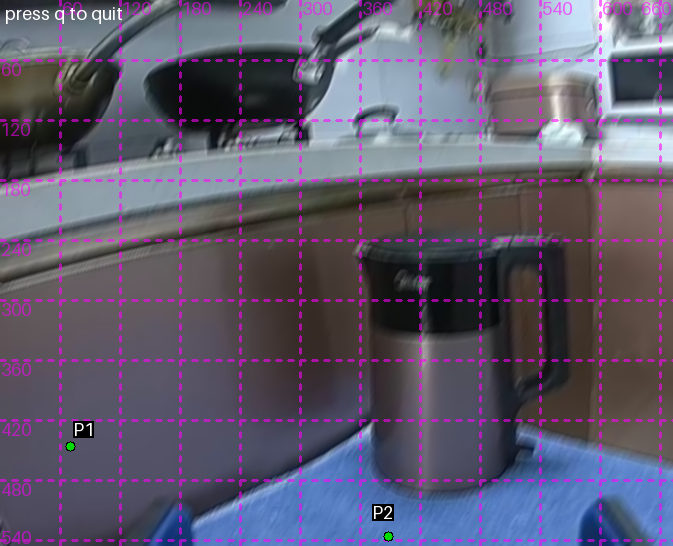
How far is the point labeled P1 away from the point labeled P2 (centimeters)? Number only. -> 29.7
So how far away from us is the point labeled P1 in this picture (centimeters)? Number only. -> 44.5
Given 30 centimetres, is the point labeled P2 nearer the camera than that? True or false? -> false
